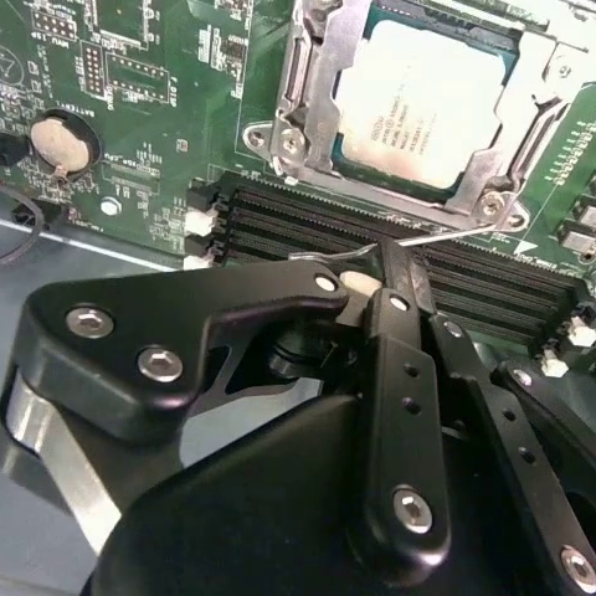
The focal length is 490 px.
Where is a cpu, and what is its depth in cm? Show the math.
Position in the image: (427, 104)
Opposite edges: (346, 79), (486, 130)
Size in pixels = √((486 − 346)² + (130 − 79)²) = 149 px
Actual size ≈ 4.5 cm
Depth = focal length × actual size / size in pixels = 490 × 4.5 / 149 = 14.8 cm
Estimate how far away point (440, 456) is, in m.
0.074
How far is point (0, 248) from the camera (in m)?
0.186
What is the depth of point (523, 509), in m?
0.072
